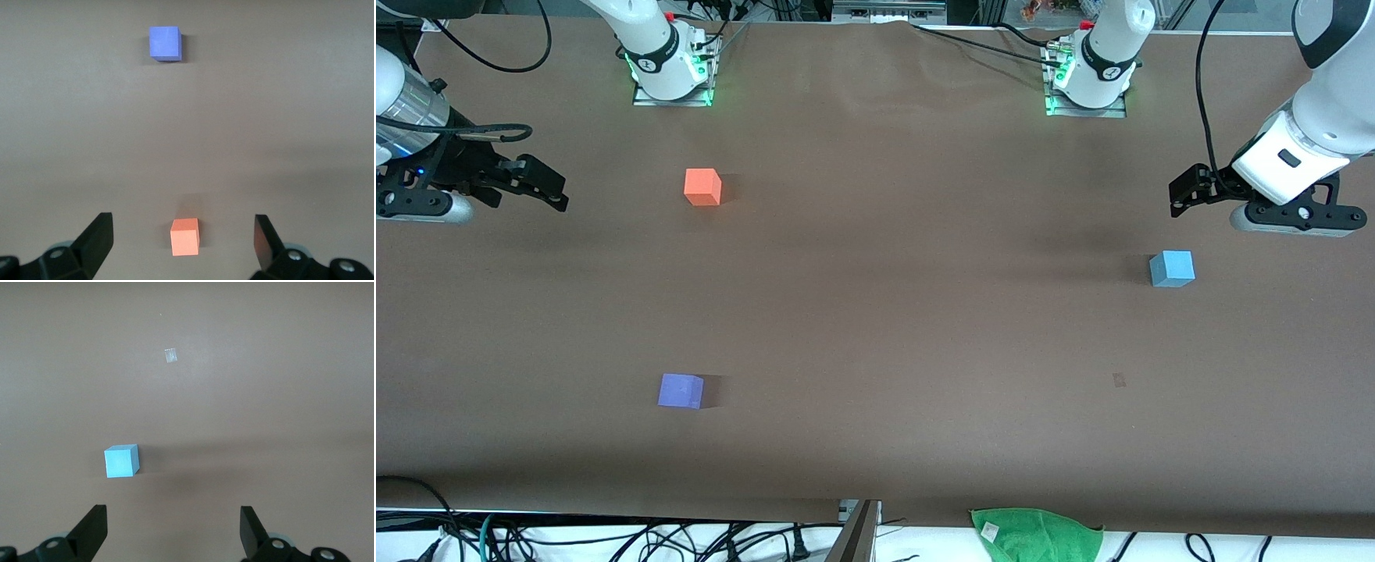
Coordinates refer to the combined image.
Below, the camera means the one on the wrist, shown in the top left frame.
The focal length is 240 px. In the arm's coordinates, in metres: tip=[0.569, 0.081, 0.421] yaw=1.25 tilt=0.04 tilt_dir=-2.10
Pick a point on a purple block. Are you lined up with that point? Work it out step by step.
Purple block: at (166, 43)
Going straight down, the gripper lands at: (203, 136)
Error right in the image ~ -0.071 m
Error up in the image ~ 0.205 m
Image right, in the arm's axes = (cos(yaw), sin(yaw)) = (cos(1.25), sin(1.25)) = (0.315, 0.949)
Image up, in the arm's axes = (-sin(yaw), cos(yaw)) = (-0.949, 0.315)
Move = error right * image right + error up * image up = -0.071 * (0.315, 0.949) + 0.205 * (-0.949, 0.315) = (-0.217, -0.003) m
Goal = tip + move = (0.569, 0.081) + (-0.217, -0.003) = (0.352, 0.078) m
Length of the move = sqrt((-0.217)**2 + (-0.003)**2) = 0.217 m
Lined up (within 0.02 m)? 0.217 >= 0.02, so no
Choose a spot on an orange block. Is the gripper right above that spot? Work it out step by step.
Orange block: at (186, 236)
Going straight down, the gripper lands at: (203, 136)
Error right in the image ~ -0.042 m
Error up in the image ~ -0.229 m
Image right, in the arm's axes = (cos(yaw), sin(yaw)) = (cos(1.25), sin(1.25)) = (0.315, 0.949)
Image up, in the arm's axes = (-sin(yaw), cos(yaw)) = (-0.949, 0.315)
Move = error right * image right + error up * image up = -0.042 * (0.315, 0.949) + (-0.229) * (-0.949, 0.315) = (0.204, -0.112) m
Goal = tip + move = (0.569, 0.081) + (0.204, -0.112) = (0.773, -0.031) m
Length of the move = sqrt(0.204**2 + (-0.112)**2) = 0.233 m
Lined up (within 0.02 m)? 0.233 >= 0.02, so no
